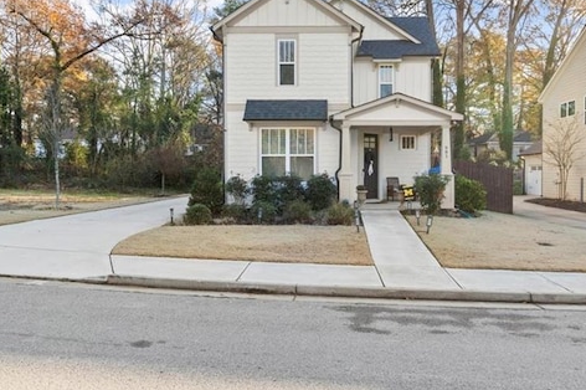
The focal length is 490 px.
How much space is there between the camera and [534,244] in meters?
10.7

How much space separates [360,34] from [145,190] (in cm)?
1823

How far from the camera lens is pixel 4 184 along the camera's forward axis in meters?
28.6

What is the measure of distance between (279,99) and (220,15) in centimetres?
2565

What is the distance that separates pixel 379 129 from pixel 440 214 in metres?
4.09

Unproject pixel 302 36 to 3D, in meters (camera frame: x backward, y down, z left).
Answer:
(-16.12, -5.20, -0.32)

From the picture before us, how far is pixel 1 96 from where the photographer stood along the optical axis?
3292 cm

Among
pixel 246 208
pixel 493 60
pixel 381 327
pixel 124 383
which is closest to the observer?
pixel 124 383

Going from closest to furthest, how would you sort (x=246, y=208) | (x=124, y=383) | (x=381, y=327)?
(x=124, y=383)
(x=381, y=327)
(x=246, y=208)

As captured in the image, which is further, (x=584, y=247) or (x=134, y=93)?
(x=134, y=93)

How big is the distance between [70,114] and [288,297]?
27402mm

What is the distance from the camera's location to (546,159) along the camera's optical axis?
27848 mm

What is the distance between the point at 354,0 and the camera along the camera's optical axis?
61.3 feet

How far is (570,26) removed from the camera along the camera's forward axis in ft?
116

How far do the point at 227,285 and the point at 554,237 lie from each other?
8655 mm

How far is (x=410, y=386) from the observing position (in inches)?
152

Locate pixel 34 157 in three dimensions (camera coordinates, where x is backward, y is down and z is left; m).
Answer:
(-31.86, -2.39, 16.36)

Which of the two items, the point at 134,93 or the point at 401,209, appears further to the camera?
the point at 134,93

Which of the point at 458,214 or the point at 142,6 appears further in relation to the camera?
the point at 142,6

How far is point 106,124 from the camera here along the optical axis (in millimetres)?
31645

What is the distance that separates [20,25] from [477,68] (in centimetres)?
3598

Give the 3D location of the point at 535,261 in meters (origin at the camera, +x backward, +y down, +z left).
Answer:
(-8.69, 1.21, -4.42)

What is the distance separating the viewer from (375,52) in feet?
57.9
